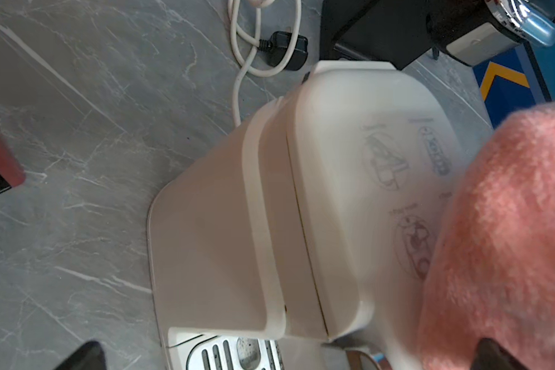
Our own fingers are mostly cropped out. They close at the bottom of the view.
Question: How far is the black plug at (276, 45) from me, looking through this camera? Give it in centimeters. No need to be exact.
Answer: 42

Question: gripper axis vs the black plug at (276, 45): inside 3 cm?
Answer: Yes.

